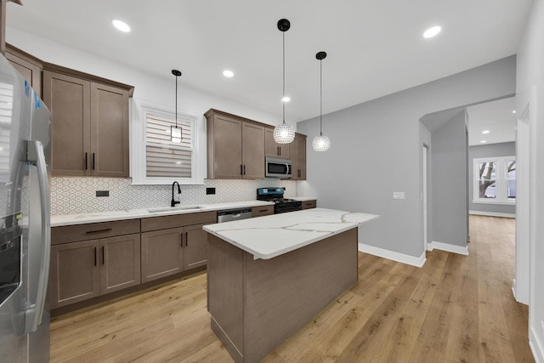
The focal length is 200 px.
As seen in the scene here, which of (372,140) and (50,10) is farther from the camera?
(372,140)

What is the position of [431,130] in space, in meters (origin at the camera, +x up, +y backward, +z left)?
(1.00, -3.91, -3.12)

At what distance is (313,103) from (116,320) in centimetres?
415

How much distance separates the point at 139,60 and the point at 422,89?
4047 millimetres

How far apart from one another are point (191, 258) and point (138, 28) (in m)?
2.70

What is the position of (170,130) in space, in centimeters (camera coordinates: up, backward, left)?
(78, -304, 154)

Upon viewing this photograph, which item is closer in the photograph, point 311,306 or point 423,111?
point 311,306

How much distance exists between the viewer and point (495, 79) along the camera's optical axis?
8.18 ft

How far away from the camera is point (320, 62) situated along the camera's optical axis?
102 inches

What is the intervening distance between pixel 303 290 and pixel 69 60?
3.61 metres

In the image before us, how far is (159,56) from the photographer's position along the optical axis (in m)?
2.49

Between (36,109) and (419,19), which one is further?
(419,19)

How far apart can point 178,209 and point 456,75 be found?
4.36 metres

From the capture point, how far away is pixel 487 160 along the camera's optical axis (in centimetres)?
769

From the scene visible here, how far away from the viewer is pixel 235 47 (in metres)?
2.31

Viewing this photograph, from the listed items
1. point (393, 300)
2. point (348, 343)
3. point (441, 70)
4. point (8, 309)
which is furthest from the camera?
point (441, 70)

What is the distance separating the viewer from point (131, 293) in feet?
7.70

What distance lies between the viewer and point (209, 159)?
3396 mm

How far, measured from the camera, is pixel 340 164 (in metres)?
4.14

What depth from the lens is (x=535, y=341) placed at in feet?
4.89

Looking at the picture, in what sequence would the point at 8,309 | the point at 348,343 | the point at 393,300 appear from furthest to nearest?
the point at 393,300 > the point at 348,343 > the point at 8,309

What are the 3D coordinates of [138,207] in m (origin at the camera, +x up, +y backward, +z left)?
(-0.37, -2.80, 1.87)

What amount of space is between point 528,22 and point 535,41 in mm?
521
